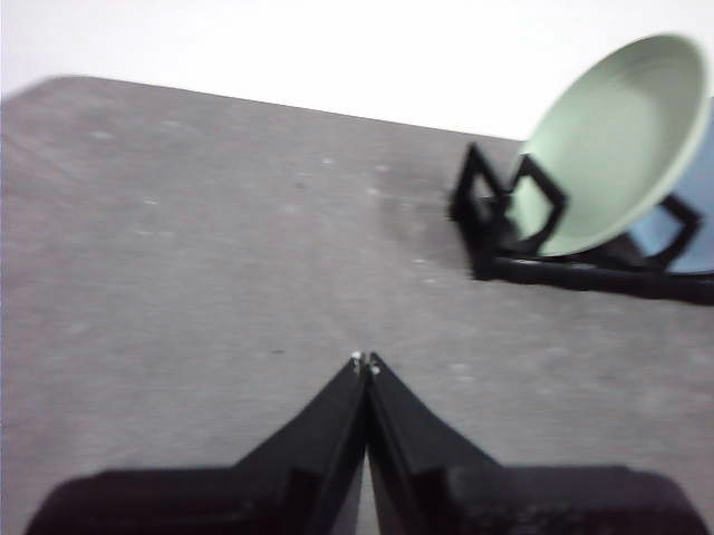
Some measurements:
Q1. Lateral offset direction of the green plate at <616, 142> relative to the TCP: left or right?
A1. right

Q2. After going 200 mm forward, am I still short of the green plate at <616, 142>? Return a boolean.
A2. True

